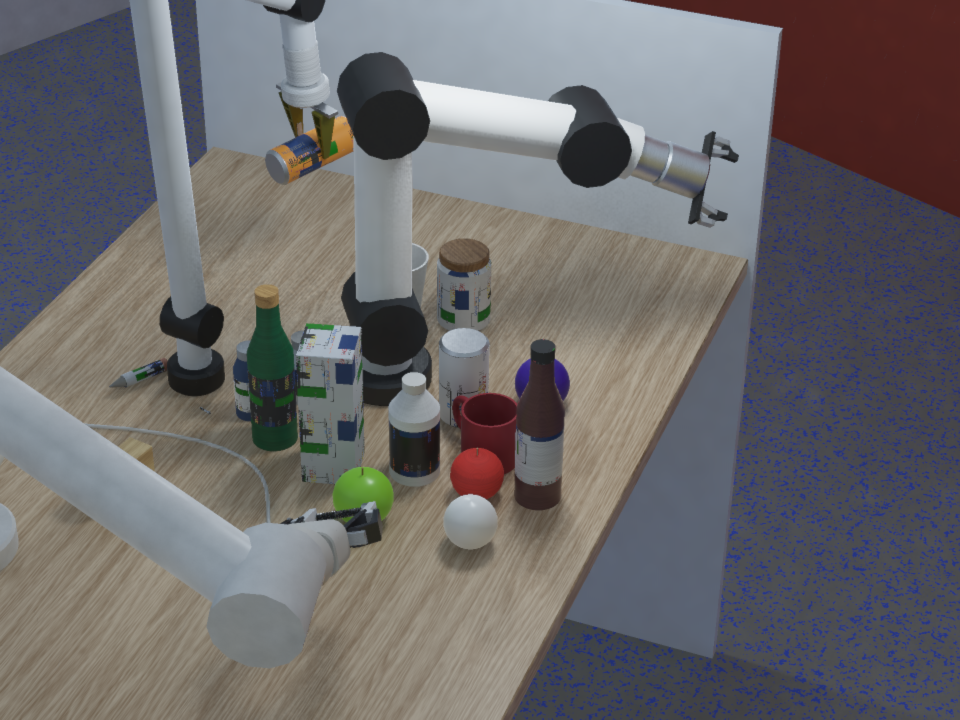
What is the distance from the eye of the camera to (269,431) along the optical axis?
2601mm

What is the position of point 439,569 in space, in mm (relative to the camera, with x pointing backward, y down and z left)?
(-2432, 254, 49)

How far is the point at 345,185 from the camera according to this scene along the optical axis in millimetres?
3187

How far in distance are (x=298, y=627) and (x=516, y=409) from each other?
0.539 meters

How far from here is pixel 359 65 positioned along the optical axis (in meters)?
2.509

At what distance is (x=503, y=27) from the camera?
296.2cm

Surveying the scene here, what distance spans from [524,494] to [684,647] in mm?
1076

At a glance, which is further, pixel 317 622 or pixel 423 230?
pixel 423 230

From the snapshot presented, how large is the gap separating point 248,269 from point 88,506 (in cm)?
91.7

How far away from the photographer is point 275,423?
259.4cm

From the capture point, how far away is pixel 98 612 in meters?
2.362

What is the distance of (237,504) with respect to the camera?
8.299 feet

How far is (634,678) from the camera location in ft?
11.302

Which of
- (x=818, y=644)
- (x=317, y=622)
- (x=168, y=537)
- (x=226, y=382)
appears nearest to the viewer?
(x=168, y=537)

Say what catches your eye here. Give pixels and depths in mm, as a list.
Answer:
- can (461, 368): 2604 mm

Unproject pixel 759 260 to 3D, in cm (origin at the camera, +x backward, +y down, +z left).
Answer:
(-455.5, -22.6, -63.5)

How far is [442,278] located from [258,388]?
1.197ft

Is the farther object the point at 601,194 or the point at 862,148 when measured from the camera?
the point at 862,148
